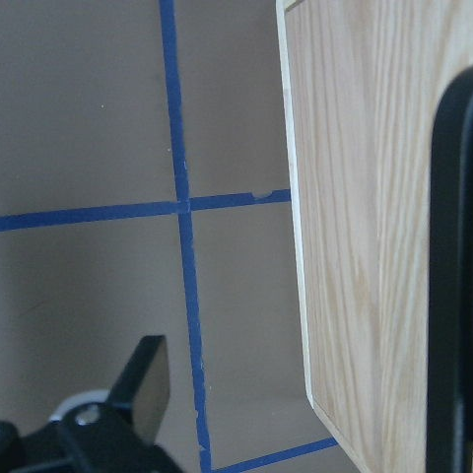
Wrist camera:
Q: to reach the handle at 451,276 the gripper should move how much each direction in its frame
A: Right by 3.3 cm, up by 3.7 cm, back by 3.9 cm.
